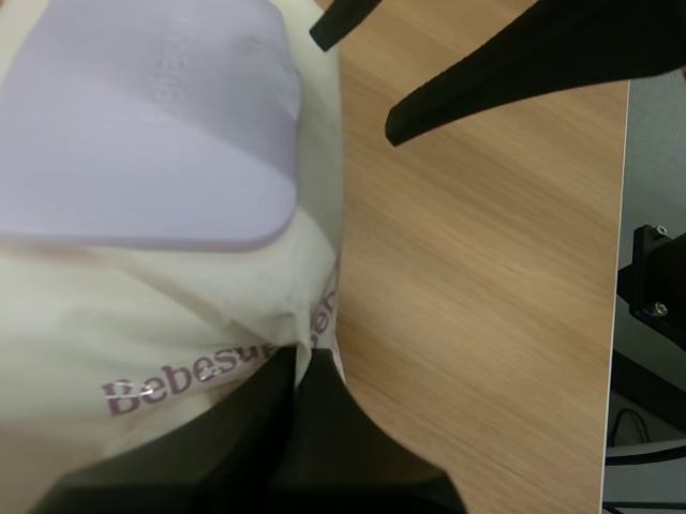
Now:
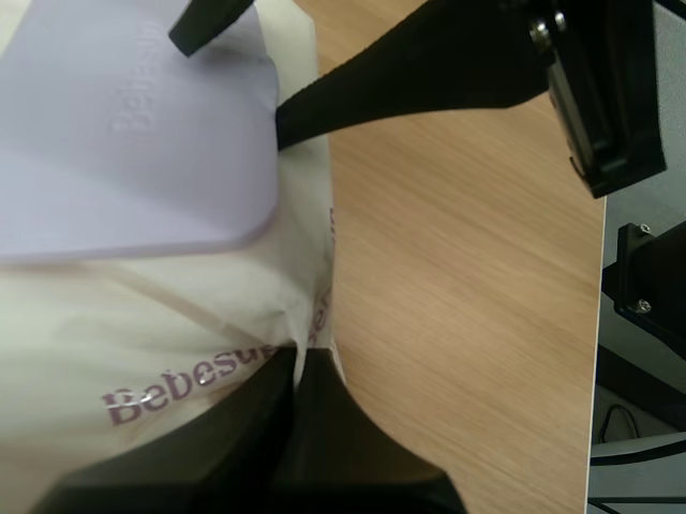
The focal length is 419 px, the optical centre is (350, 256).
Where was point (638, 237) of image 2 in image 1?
[654, 239]
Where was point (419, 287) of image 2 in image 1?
[433, 287]
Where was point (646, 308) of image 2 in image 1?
[663, 312]
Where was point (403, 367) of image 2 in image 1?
[416, 367]
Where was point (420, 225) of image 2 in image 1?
[434, 225]
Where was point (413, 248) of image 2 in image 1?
[427, 248]
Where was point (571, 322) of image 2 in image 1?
[586, 325]
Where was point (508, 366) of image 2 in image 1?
[522, 368]
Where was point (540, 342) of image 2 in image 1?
[555, 344]
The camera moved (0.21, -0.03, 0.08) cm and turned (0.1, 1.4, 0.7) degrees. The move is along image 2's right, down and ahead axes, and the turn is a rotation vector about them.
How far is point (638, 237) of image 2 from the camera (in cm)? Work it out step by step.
Match in image 1: (654, 239)
Lens distortion: small
Corrected for the turn = (654, 239) rotated by (-0.1, -1.4, -0.7) degrees = (638, 236)
Shift in y = 236 - 237 = -1 px, too small to triangulate
Depth by eye ≈ 27.9 cm
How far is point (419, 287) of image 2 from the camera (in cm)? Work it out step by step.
Match in image 1: (433, 287)
Lens distortion: small
Corrected for the turn = (433, 287) rotated by (-0.1, -1.4, -0.7) degrees = (423, 287)
Shift in x = 423 - 419 = 4 px, too small to triangulate
Depth by eye ≈ 21.1 cm
